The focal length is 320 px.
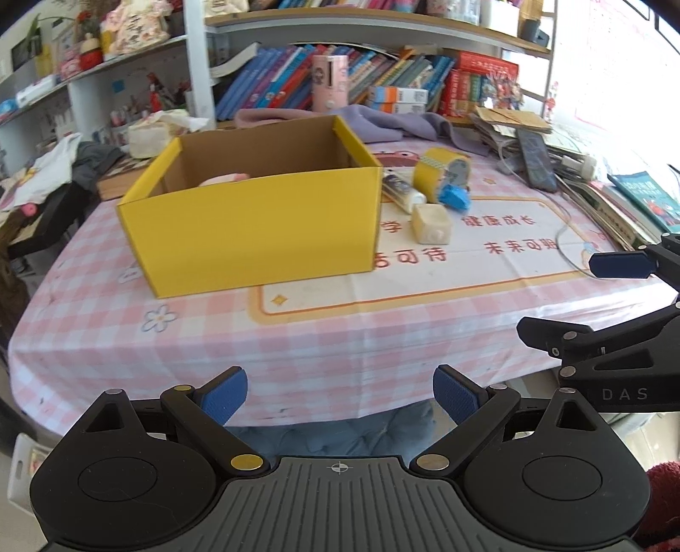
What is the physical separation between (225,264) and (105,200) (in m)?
0.45

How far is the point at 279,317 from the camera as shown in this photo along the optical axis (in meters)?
0.29

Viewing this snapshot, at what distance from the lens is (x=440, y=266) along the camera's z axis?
1.125 ft

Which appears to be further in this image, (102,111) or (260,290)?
(102,111)

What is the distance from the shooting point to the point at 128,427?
2.50 inches

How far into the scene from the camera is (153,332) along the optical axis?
269 mm

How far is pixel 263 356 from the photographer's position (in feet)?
0.92

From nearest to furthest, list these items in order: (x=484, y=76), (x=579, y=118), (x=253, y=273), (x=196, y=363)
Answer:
(x=196, y=363)
(x=253, y=273)
(x=484, y=76)
(x=579, y=118)

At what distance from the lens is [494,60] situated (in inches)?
26.12

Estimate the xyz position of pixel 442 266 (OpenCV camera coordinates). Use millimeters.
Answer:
(113, -30, 343)

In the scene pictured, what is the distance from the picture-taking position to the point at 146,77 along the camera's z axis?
62.7 cm

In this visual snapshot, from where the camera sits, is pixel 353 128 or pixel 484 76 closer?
pixel 353 128

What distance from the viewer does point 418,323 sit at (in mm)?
286

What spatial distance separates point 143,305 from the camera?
0.29 meters

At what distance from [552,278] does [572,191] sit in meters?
0.33

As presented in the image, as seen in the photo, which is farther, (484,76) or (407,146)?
(484,76)

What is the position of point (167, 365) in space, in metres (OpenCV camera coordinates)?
(-0.171, 0.072, 0.273)

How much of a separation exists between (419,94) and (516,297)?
0.63 m

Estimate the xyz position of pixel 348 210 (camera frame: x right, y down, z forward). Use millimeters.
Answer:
(6, -72, 274)

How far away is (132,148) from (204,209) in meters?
0.44

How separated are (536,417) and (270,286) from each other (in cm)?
27.6

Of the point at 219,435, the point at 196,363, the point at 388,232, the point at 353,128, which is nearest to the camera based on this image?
the point at 219,435

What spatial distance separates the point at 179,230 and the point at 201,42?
574 mm
